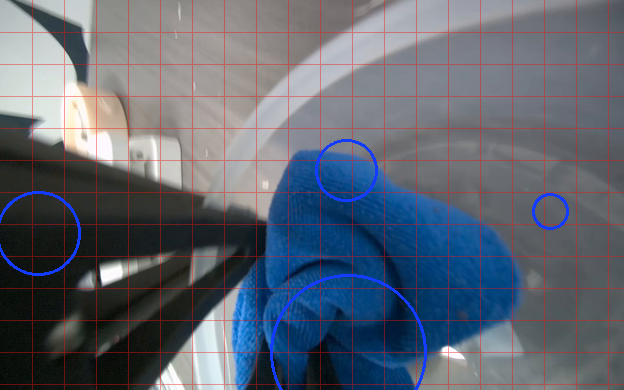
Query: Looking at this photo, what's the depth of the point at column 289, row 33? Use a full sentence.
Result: The point at column 289, row 33 has a depth from the camera of 14.0 centimetres.
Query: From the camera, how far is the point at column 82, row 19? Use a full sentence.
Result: The point at column 82, row 19 sits 35.4 centimetres from the camera.
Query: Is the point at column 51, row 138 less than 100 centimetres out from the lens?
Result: yes
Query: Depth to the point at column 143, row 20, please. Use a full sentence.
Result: The camera sees the point at column 143, row 20 at a depth of 23.5 centimetres.
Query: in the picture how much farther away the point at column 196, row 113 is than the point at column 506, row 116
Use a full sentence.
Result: The front-to-back separation from the point at column 506, row 116 back to the point at column 196, row 113 is 10.9 centimetres.
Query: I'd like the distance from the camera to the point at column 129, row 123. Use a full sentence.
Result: By my estimate, the point at column 129, row 123 is 28.1 centimetres from the camera.
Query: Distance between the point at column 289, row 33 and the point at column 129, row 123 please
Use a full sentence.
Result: The point at column 129, row 123 lies at a distance from the point at column 289, row 33 of about 26.8 centimetres.
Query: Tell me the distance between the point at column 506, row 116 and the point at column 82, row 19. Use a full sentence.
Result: The distance of the point at column 506, row 116 from the point at column 82, row 19 is about 59.1 centimetres.
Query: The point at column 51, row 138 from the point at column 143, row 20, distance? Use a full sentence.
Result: The segment joining the point at column 51, row 138 and the point at column 143, row 20 has a length of 36.4 centimetres.
